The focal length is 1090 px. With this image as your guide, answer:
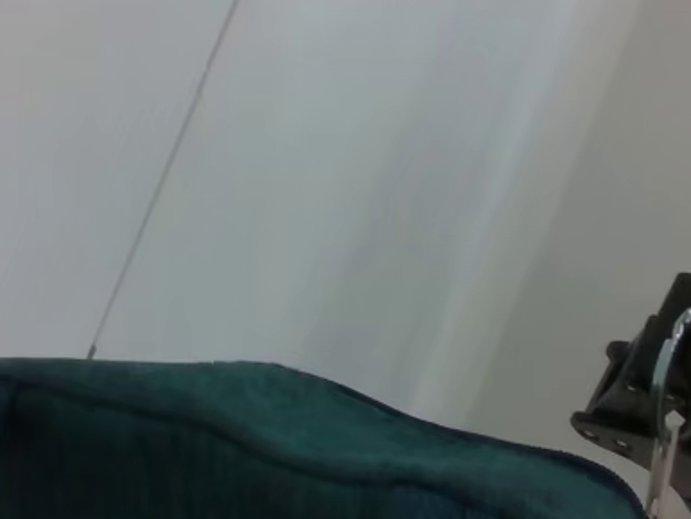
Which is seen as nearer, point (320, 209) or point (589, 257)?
point (320, 209)

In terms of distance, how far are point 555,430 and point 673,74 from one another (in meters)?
0.512

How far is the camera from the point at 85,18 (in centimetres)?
53.9

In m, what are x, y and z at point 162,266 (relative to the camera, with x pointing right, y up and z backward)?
(-0.115, -0.004, -0.683)

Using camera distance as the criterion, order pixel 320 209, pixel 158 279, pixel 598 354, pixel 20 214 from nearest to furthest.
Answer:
pixel 20 214 < pixel 158 279 < pixel 320 209 < pixel 598 354

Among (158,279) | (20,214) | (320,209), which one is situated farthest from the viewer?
(320,209)

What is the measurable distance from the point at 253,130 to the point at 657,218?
911 mm

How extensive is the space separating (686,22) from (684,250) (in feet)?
1.042

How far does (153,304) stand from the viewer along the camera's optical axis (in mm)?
691

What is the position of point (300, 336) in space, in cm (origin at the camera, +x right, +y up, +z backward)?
(-3.8, -6.5, -91.3)

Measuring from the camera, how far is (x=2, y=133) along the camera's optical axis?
20.37 inches

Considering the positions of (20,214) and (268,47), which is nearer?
(20,214)

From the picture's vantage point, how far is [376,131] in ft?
2.923

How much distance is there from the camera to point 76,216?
1.931 ft

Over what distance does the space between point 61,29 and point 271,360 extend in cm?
40.6

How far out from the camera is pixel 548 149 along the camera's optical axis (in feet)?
4.448

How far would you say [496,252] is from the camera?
52.31 inches

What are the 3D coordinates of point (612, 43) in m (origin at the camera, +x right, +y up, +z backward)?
(0.341, 0.275, -1.428)

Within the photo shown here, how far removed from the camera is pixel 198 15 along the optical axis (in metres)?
0.619

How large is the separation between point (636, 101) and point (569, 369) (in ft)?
1.246

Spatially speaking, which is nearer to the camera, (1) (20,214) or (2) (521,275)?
(1) (20,214)

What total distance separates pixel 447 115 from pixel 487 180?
18.7cm

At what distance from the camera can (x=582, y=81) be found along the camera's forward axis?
4.507 feet
